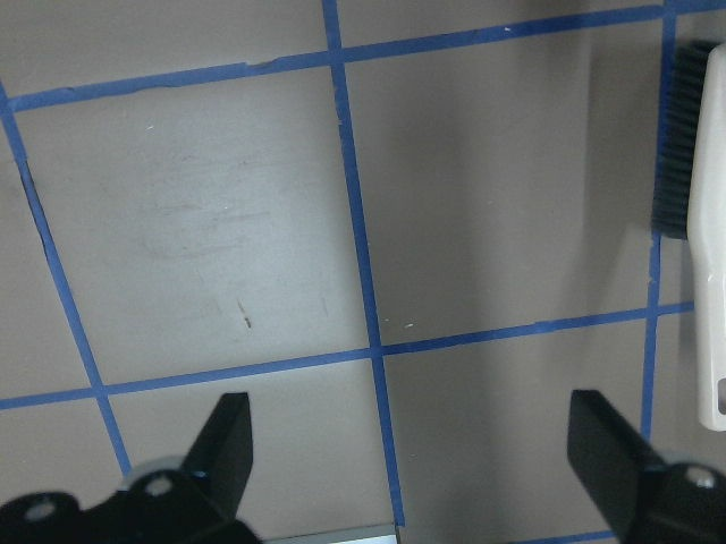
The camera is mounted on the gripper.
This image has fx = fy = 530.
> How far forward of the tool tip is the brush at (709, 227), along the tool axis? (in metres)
0.229 metres
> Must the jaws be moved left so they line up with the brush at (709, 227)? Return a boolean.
False
